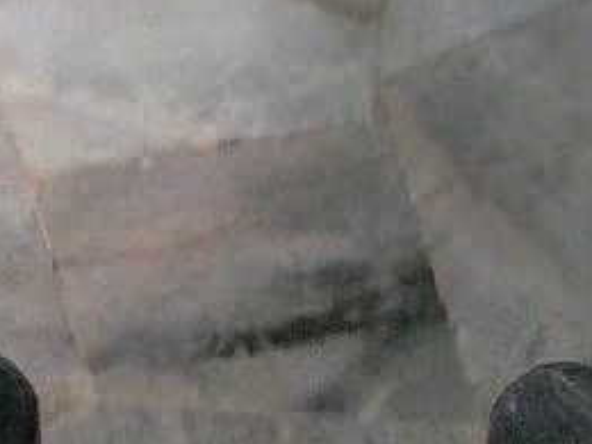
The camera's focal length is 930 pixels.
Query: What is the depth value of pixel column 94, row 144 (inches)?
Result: It's roughly 28.9 in from the lens.
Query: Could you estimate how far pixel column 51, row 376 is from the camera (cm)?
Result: Approximately 68.0 cm.
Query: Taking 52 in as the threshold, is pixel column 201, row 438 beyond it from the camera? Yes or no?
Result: No
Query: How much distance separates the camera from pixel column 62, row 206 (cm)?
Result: 71.8 cm from the camera.
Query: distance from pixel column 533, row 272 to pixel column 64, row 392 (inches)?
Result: Straight line: 14.5 in.
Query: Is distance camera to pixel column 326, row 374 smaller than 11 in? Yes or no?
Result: No
